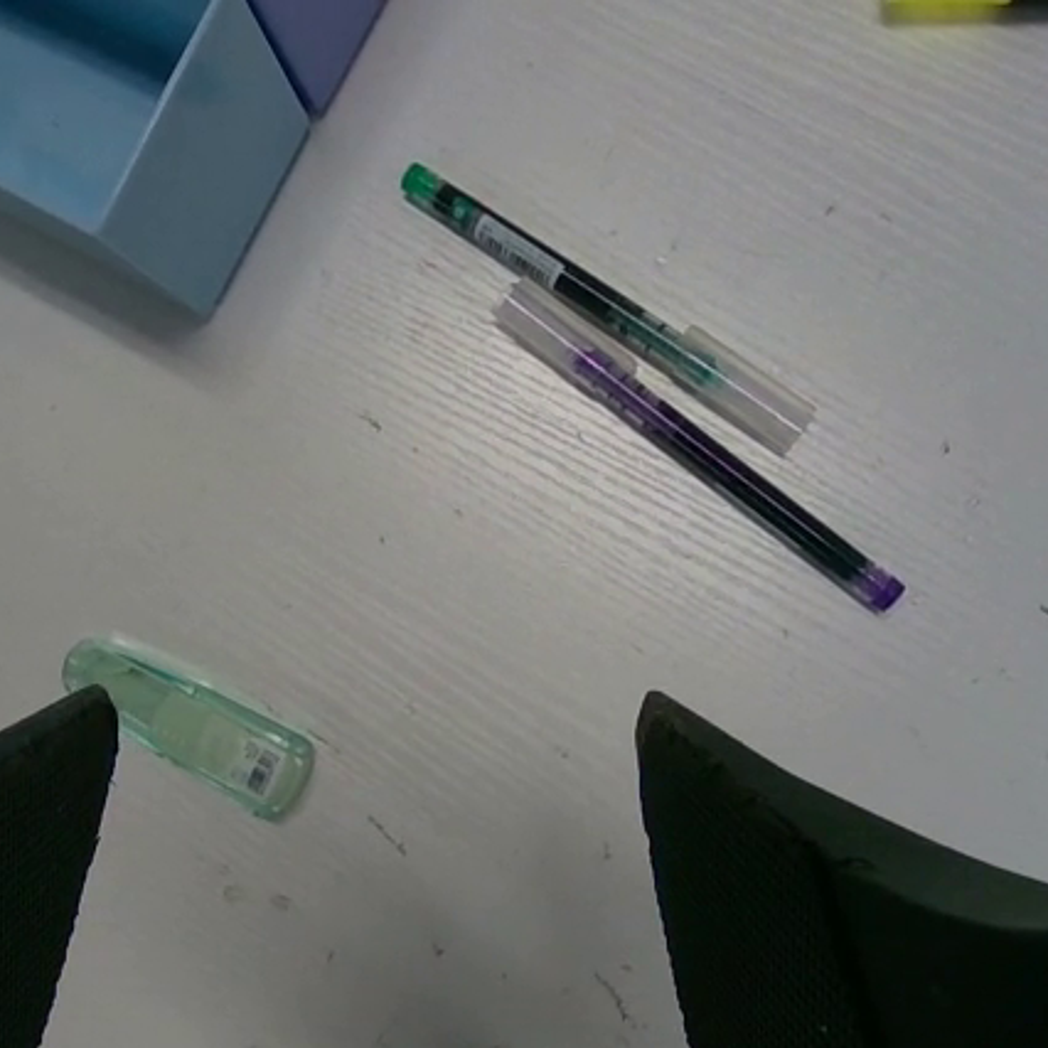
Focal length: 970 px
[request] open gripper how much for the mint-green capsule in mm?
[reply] 28 millimetres
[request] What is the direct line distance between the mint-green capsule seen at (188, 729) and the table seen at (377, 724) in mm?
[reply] 58 millimetres
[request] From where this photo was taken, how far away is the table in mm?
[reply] 293 millimetres
